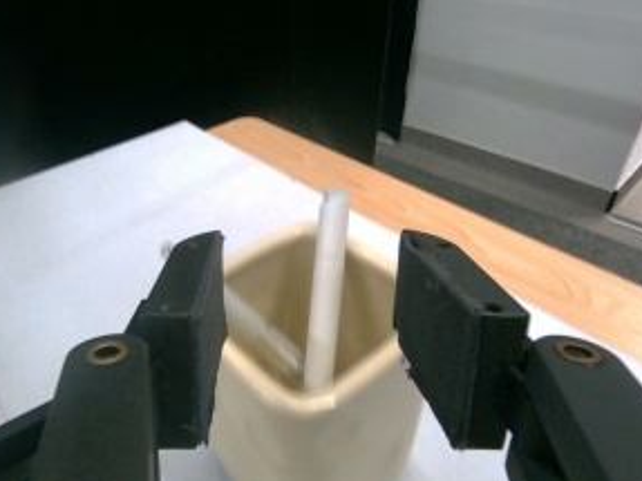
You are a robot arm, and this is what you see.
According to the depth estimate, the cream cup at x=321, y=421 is 150 millimetres from the camera.
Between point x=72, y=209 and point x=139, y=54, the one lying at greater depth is point x=139, y=54.
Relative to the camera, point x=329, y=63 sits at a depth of 1232 millimetres.
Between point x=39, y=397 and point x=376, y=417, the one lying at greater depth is point x=39, y=397.
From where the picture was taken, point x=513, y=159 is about 1648 millimetres away.
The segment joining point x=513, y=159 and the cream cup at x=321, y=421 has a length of 1649 millimetres.
